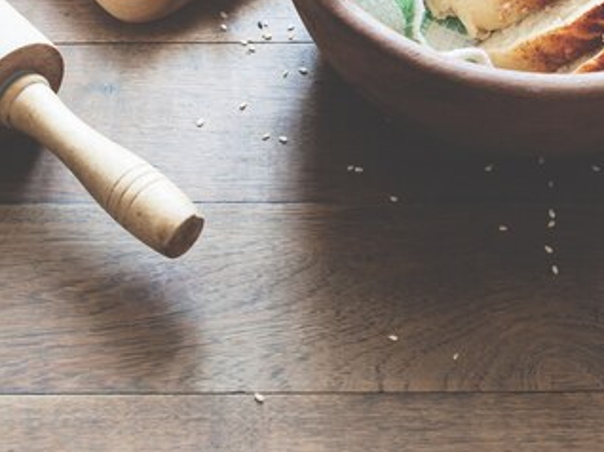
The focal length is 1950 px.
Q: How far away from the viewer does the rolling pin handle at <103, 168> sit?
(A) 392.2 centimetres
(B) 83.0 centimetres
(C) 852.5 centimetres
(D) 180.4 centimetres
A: B
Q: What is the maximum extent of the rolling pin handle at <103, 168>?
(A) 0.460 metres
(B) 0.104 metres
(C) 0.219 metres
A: B
